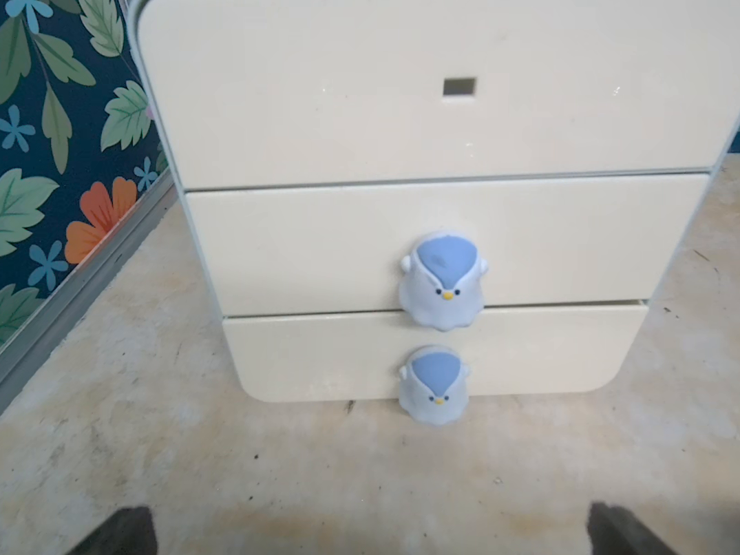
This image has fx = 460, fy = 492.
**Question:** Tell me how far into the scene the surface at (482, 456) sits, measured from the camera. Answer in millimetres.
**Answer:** approximately 201mm

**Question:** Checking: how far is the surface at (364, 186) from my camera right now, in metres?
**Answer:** approximately 0.147m

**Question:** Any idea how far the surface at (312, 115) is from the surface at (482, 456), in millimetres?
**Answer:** approximately 151mm

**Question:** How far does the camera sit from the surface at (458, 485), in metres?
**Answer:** approximately 0.193m

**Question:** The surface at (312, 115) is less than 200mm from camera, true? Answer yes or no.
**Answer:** yes

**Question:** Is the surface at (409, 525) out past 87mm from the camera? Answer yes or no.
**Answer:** yes

